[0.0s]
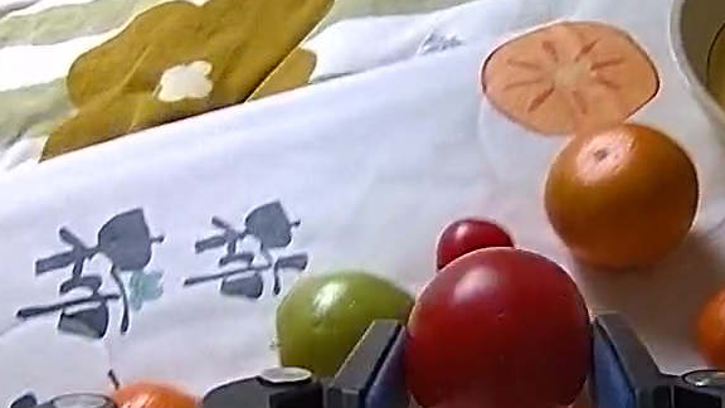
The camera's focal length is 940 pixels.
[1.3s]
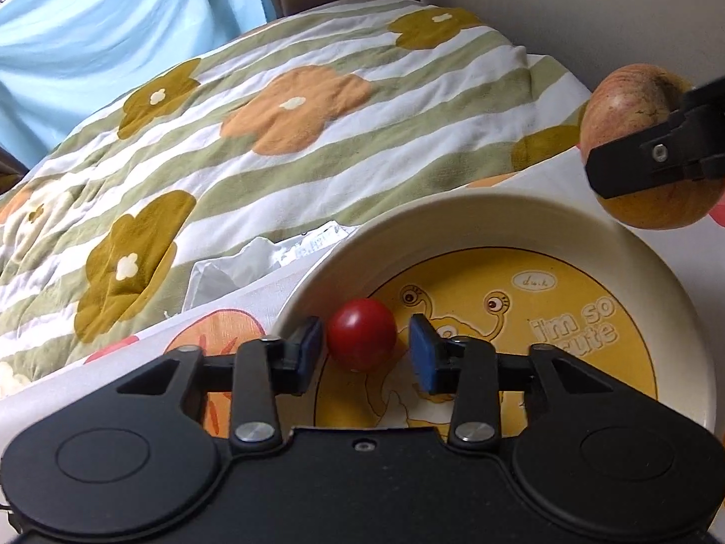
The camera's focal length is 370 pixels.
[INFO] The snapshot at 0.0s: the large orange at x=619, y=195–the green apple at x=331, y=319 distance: 11.4 centimeters.
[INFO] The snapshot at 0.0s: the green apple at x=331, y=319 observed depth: 29.4 centimeters.
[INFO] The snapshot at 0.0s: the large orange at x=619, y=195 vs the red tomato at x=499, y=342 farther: The large orange.
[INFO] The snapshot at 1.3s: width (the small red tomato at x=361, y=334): 3.3 centimeters.
